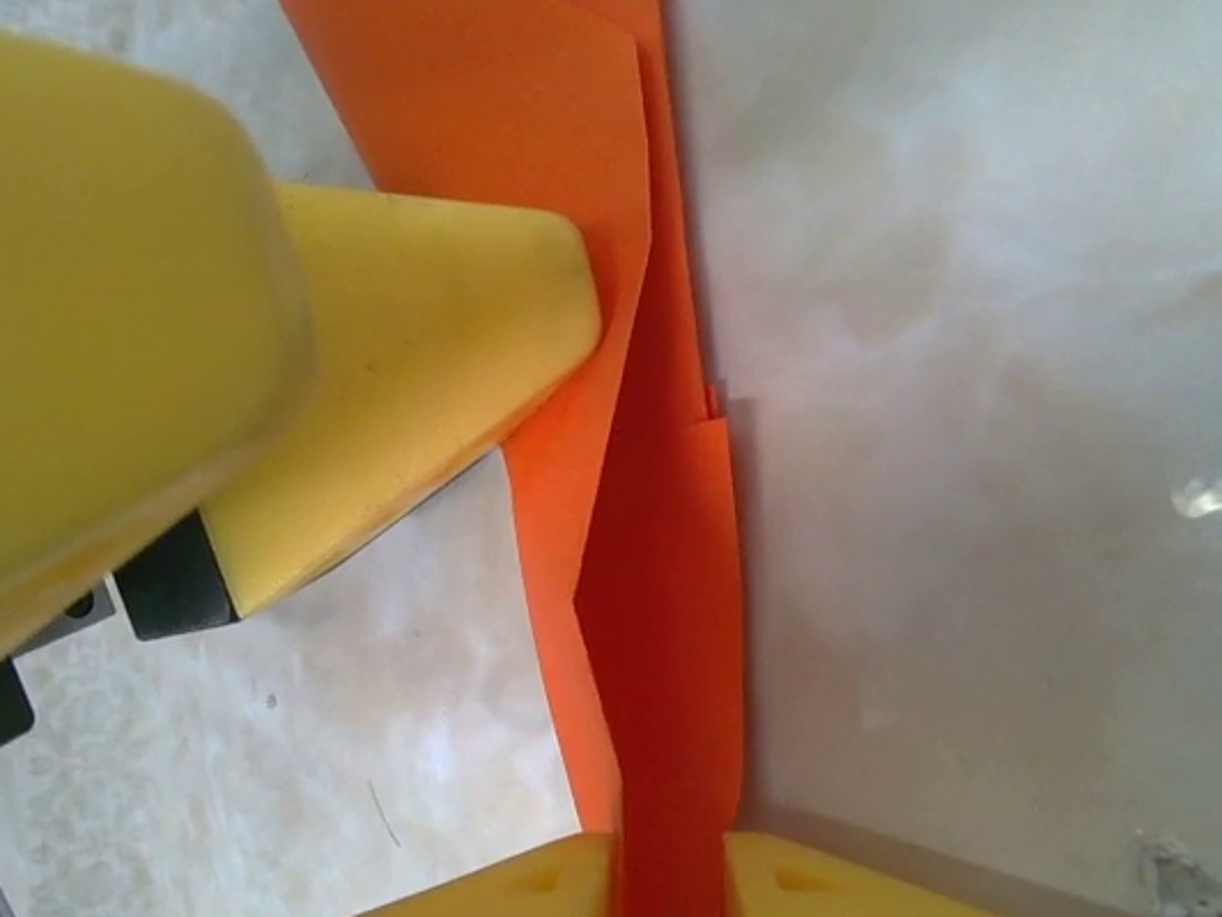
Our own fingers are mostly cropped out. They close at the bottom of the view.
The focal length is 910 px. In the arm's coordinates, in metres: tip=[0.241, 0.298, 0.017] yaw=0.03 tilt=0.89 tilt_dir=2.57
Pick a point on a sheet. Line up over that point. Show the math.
Sheet: pixel (662, 640)
Spot straight below the gripper: (702, 864)
Error right in the picture: about -0.005 m
Error up in the picture: about 0.024 m
Picture right, in the arm's axes = (cos(yaw), sin(yaw)) = (cos(0.03), sin(0.03)) = (1.000, 0.030)
Picture up, in the arm's axes = (-sin(yaw), cos(yaw)) = (-0.030, 1.000)
Move = error right * picture right + error up * picture up = -0.005 * (1.000, 0.030) + 0.024 * (-0.030, 1.000) = (-0.006, 0.024) m
Goal = tip + move = (0.241, 0.298) + (-0.006, 0.024) = (0.235, 0.322) m
Length of the move = sqrt((-0.006)^2 + 0.024^2) = 0.025 m
Lined up before the move (within 0.02 m)? 0.025 >= 0.02, so no
